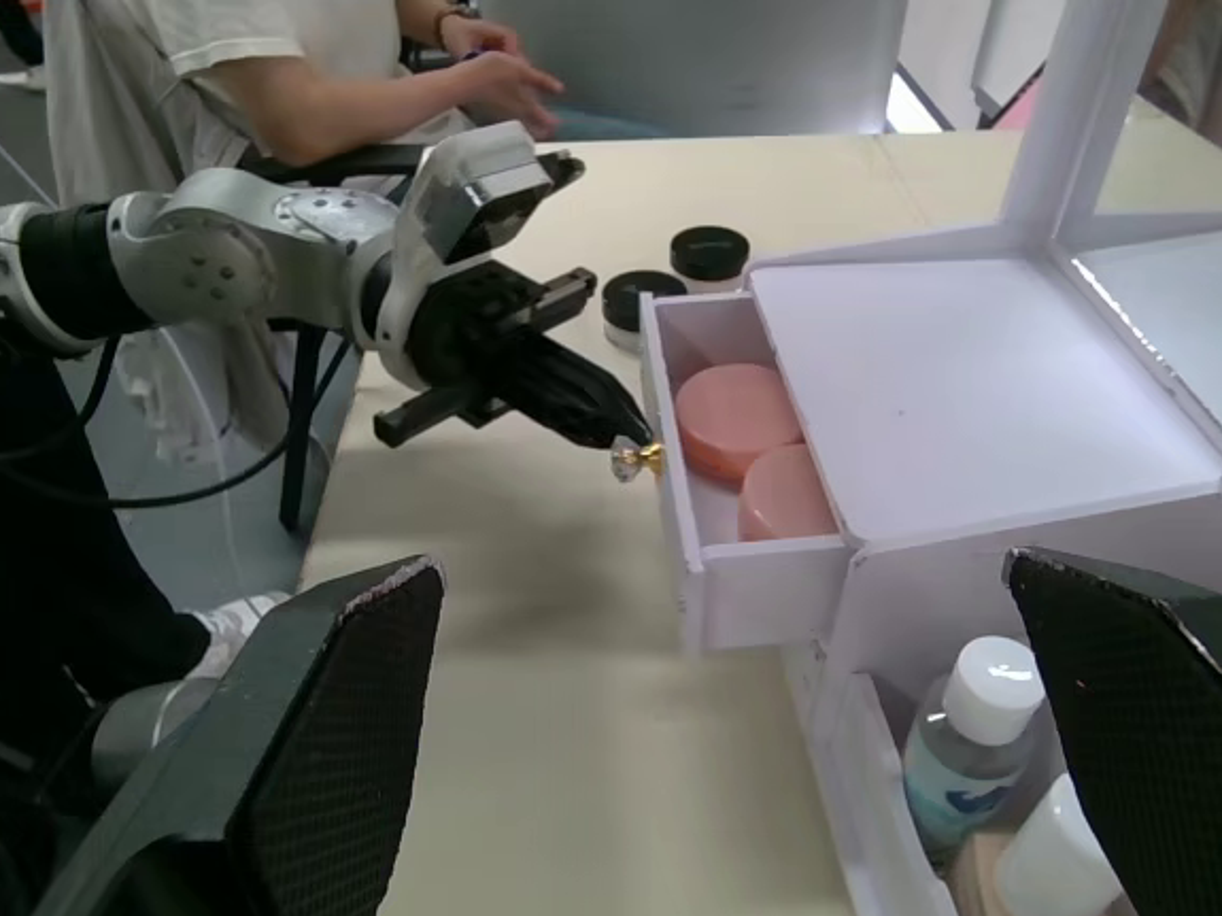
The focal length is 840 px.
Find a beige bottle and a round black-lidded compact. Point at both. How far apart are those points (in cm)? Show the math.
Beige bottle: pixel (1031, 891), depth ≈ 20.1 cm
Round black-lidded compact: pixel (621, 296), depth ≈ 50.4 cm
Offset in the image plane ≈ 24.7 cm
Depth offset = 50.4 - 20.1 = 30.3 cm
Straight-line distance = √(offset in the image plane² + depth offset²) = √(24.7² + 30.3²) = 39.1 cm
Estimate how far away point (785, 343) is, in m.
0.307
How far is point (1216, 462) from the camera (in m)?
0.255
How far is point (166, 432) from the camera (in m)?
1.157
